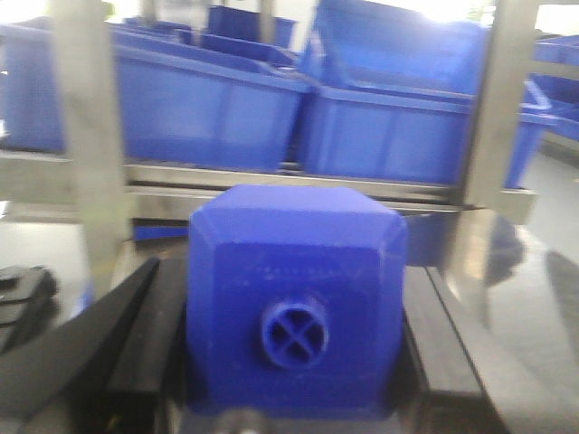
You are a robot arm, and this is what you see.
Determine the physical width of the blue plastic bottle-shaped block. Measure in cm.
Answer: 4.3
